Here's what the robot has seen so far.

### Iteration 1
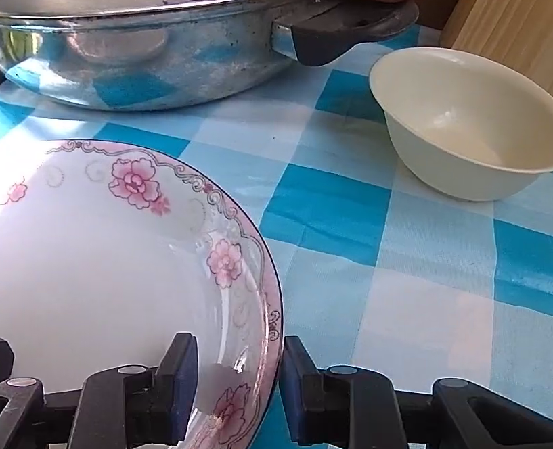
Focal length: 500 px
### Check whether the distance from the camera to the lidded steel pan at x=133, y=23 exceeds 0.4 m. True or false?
false

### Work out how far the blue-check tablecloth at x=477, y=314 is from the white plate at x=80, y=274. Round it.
Somewhere around 0.16 m.

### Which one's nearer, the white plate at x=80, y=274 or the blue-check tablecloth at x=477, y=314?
The white plate, by the look of it.


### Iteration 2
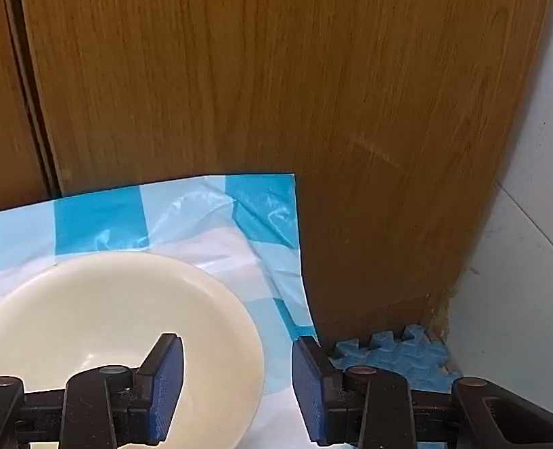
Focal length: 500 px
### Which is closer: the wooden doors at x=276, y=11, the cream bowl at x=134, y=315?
That would be the cream bowl.

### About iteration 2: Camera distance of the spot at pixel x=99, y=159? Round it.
Somewhere near 0.29 m.

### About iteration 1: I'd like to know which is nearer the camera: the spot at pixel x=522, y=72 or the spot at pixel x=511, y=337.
The spot at pixel x=511, y=337, I think.

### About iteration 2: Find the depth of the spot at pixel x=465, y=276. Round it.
0.52 m.

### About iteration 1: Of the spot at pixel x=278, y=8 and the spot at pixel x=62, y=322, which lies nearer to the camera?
Going with the spot at pixel x=62, y=322.

